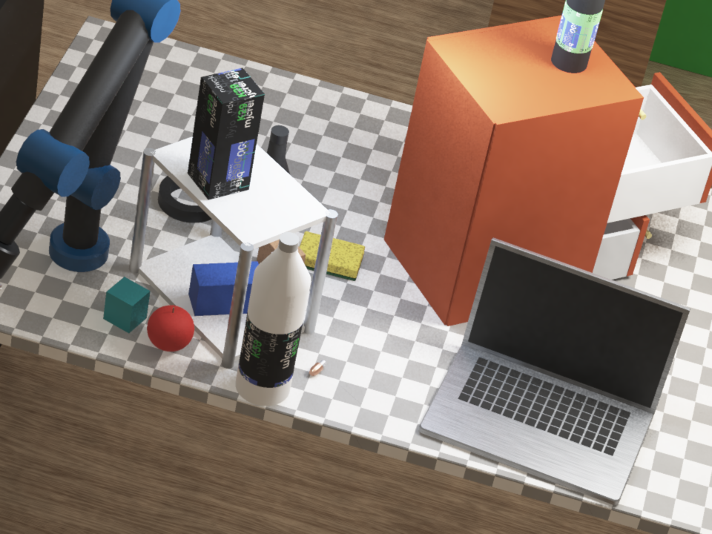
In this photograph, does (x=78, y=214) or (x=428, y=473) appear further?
(x=428, y=473)

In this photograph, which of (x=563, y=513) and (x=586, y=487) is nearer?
(x=586, y=487)

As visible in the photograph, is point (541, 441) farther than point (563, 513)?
No

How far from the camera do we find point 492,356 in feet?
12.670

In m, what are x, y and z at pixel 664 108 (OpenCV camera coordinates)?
(0.533, -0.274, 4.064)

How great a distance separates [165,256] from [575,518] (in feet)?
4.139

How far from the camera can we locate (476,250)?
150.46 inches

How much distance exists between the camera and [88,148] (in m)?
3.760

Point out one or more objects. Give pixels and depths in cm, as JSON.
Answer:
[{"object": "laptop", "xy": [557, 371], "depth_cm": 383.9}, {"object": "sponge", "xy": [340, 257], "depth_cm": 396.9}]

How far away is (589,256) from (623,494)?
0.471m

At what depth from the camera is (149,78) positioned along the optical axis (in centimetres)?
430.9

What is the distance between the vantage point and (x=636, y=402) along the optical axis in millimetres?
3817

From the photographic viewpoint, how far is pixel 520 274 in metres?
3.781

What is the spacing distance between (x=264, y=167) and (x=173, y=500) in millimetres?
1100

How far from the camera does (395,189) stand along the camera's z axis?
3.987m

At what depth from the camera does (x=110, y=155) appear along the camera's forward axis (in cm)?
377.4

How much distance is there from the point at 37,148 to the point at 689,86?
9.232ft

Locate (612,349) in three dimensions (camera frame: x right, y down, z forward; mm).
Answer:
(413, 133, 3789)
